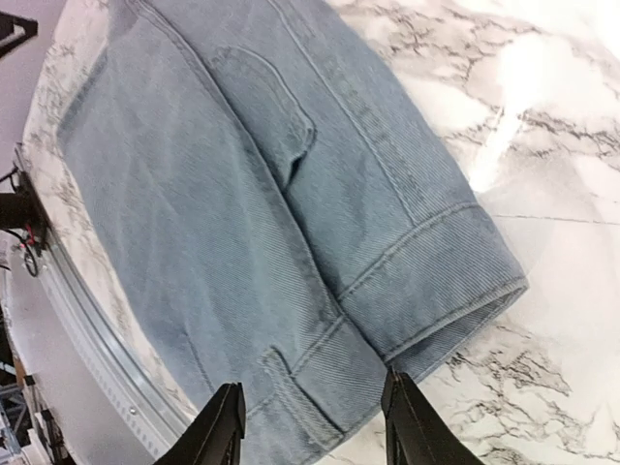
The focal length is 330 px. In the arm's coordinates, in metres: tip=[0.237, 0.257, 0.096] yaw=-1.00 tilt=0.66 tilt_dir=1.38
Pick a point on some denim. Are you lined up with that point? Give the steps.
Denim: pixel (300, 242)
Spot straight below the gripper: (367, 341)
Gap right in the image ≈ -0.034 m
Gap up in the image ≈ 0.045 m
Image right, in the arm's axes = (cos(yaw), sin(yaw)) = (cos(-1.00), sin(-1.00)) = (0.540, -0.841)
Image up, in the arm's axes = (-sin(yaw), cos(yaw)) = (0.841, 0.540)
Move = gap right × image right + gap up × image up = -0.034 × (0.540, -0.841) + 0.045 × (0.841, 0.540) = (0.019, 0.053) m
Goal = tip + move = (0.237, 0.257) + (0.019, 0.053) = (0.256, 0.310) m
Distance to move = √(0.019² + 0.053²) = 0.056 m
Lined up (within 0.02 m)? 0.056 ≥ 0.02, so no
